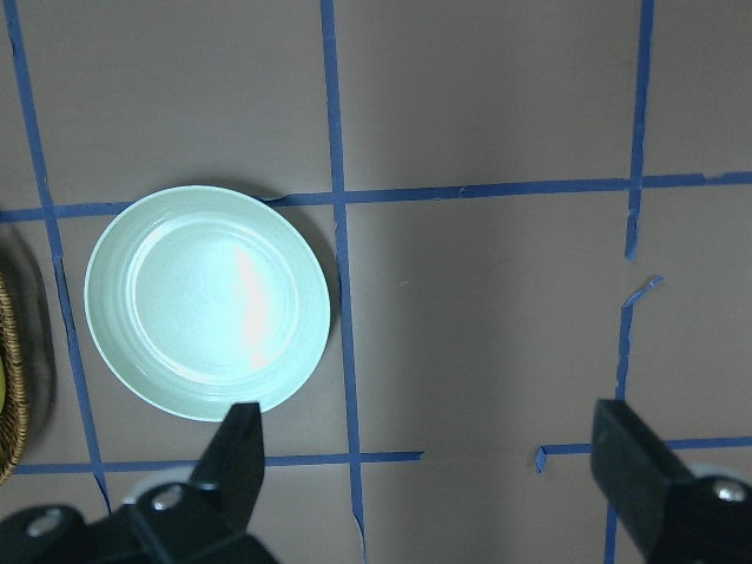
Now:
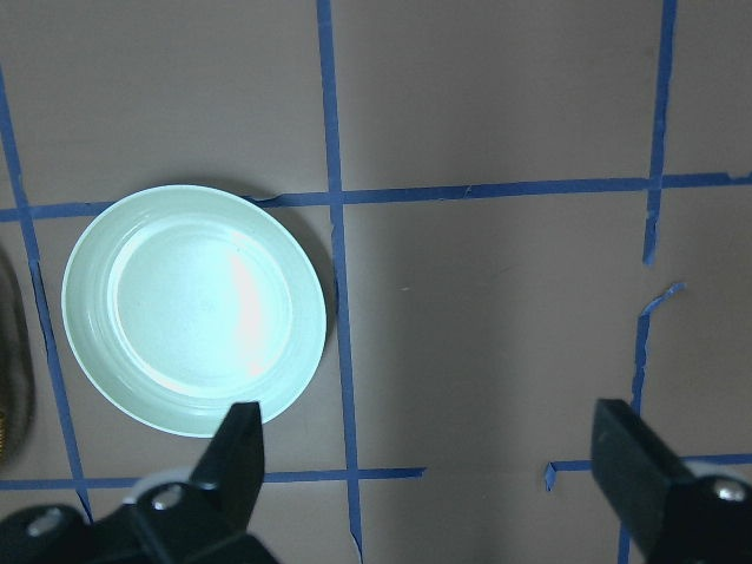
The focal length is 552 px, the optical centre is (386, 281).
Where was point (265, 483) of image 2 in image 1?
[272, 468]
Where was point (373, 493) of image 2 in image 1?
[373, 476]
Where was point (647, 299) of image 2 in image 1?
[630, 291]
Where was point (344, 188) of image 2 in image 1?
[347, 188]
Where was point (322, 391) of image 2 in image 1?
[326, 378]
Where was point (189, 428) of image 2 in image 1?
[201, 413]
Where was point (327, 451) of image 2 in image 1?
[330, 435]
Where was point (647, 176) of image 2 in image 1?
[628, 177]
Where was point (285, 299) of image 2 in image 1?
[292, 292]
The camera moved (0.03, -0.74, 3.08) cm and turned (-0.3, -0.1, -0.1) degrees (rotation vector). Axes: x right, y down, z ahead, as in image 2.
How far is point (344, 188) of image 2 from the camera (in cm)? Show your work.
Match in image 1: (347, 188)
Lens distortion: small
Without the rotation = (347, 188) rotated by (0.3, 0.1, 0.1) degrees = (348, 185)
Parallax in x = 348 - 344 = 4 px, too small to triangulate
Depth ≈ 40.9 cm
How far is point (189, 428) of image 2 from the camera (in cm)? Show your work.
Match in image 1: (201, 413)
Lens distortion: small
Without the rotation = (201, 413) rotated by (0.3, 0.1, 0.1) degrees = (202, 410)
Parallax in y = 410 - 428 = -18 px
Pixels from centre = 410 - 281 = 129 px
Depth = (focal length · move down - pixels from centre · move ahead) / parallax = (552 · (-0.74) - 129 · 3.08) / (-18) = (-408.48 - 397.32) / (-18) = -805.8 / (-18) = 44.8 cm
